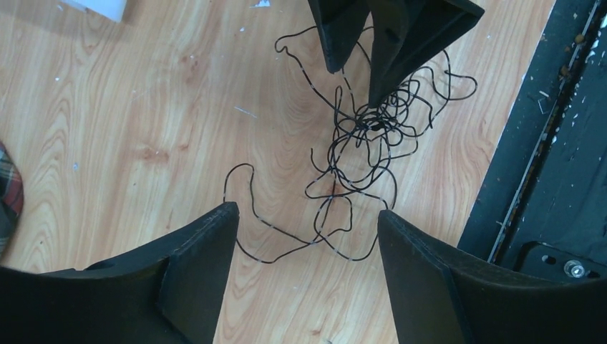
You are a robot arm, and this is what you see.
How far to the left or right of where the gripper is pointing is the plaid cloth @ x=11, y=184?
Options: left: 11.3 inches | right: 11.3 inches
left: 11.3 inches
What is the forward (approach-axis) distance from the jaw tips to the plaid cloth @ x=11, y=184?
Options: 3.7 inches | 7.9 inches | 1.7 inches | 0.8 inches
3.7 inches
